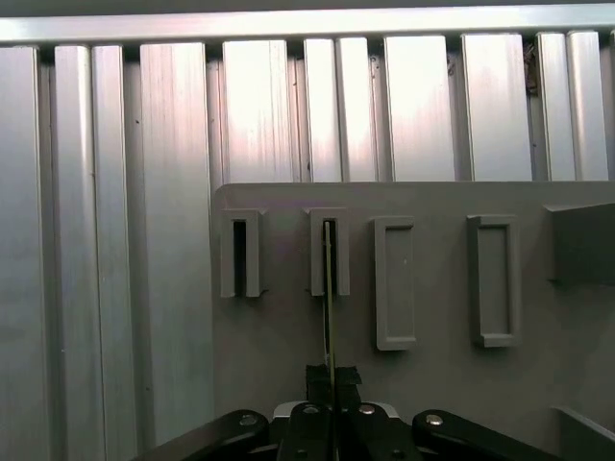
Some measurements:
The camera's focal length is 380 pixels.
**Question:** Along the viewing direction, how far away is the point at x=390, y=66?
**Answer:** 18.8 cm

**Question:** What distance is the point at x=359, y=209 from the camera at?
**Answer:** 17.6 cm

**Question:** Compute the depth of the point at x=165, y=151 in camera coordinates.
**Answer:** 18.2 cm

**Question:** How far away does the point at x=117, y=275 sit from the point where this was shot?
**Answer:** 17.9 cm

